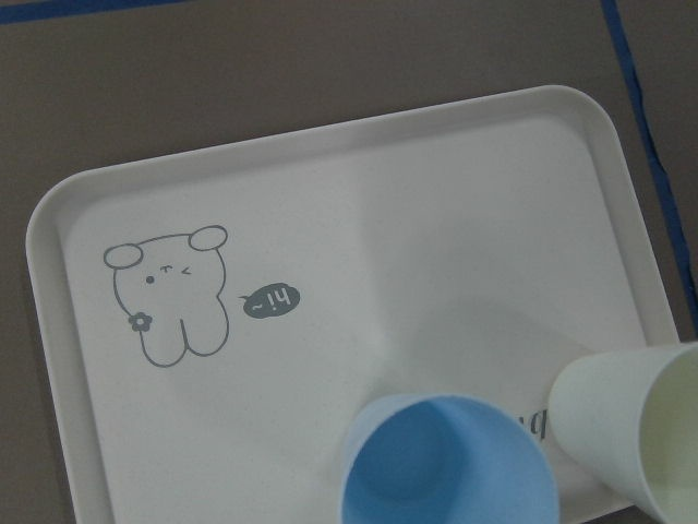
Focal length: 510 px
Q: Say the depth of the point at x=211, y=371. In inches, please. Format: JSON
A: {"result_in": 10}
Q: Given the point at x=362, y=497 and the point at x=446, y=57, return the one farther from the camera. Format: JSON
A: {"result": "point at x=446, y=57"}
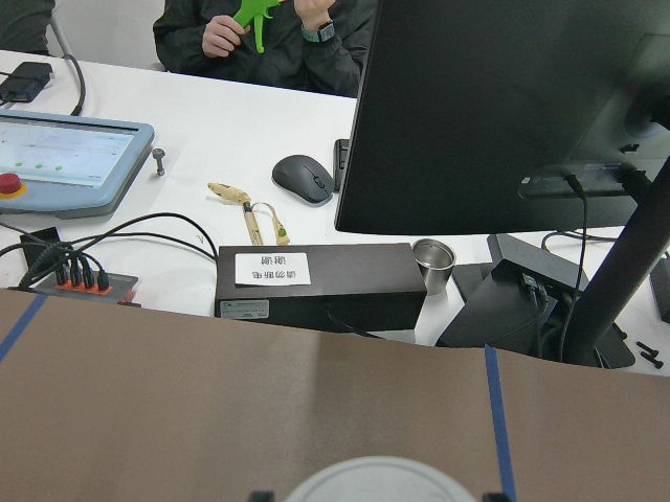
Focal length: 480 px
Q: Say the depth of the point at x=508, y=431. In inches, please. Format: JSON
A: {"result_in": 15}
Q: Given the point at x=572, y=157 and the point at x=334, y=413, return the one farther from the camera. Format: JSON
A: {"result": "point at x=572, y=157"}
